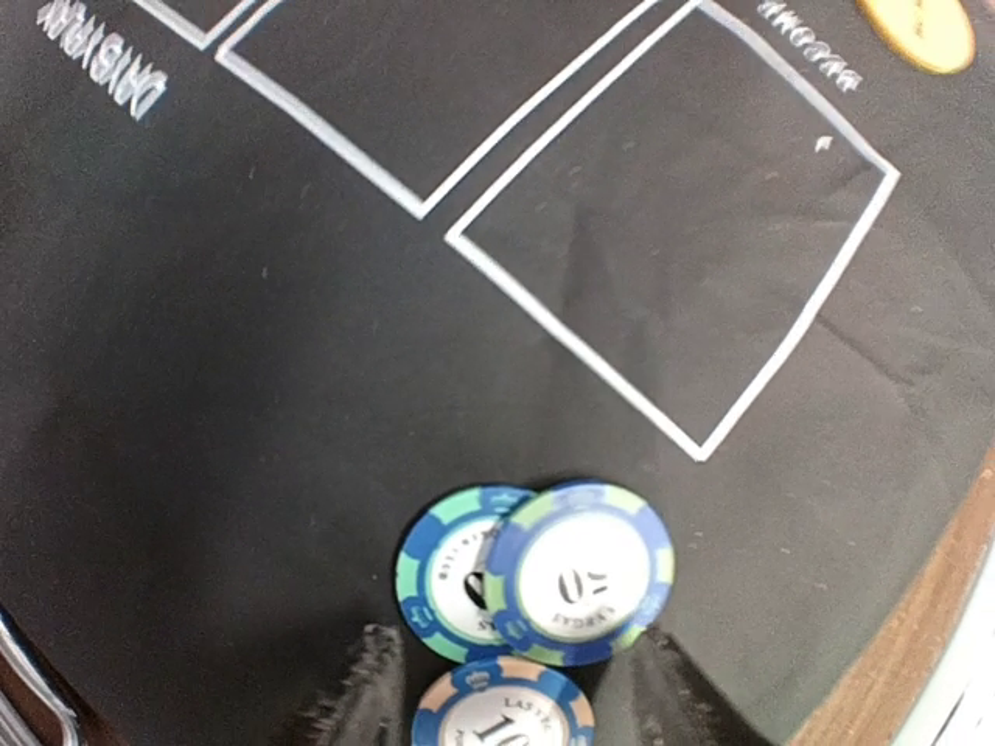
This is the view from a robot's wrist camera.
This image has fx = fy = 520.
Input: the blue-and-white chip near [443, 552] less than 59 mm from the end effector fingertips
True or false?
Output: true
